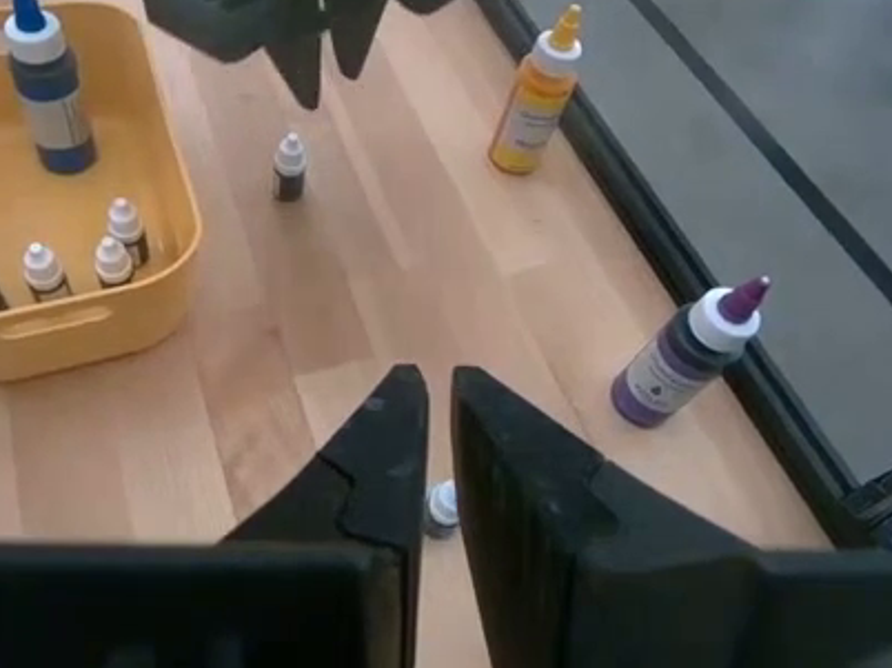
Query: Suppose a half-photo thumbnail must include the taller blue-capped bottle near column 52, row 83. Which half, left or right, should it show?
Result: left
Query: Measuring horizontal pixel position from the image's left edge, is the taller blue-capped bottle near column 52, row 83 nearer to that edge than the orange squeeze bottle near column 540, row 98?
Result: yes
